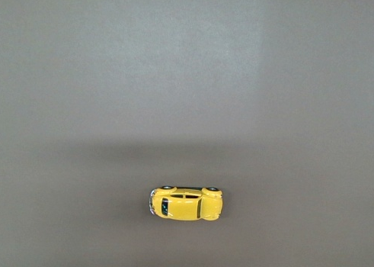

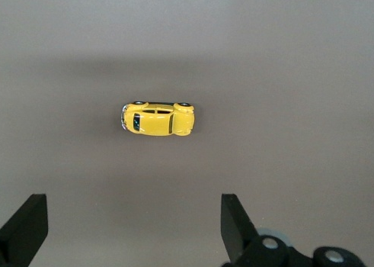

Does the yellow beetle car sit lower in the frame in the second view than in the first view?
no

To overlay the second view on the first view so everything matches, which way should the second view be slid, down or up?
down

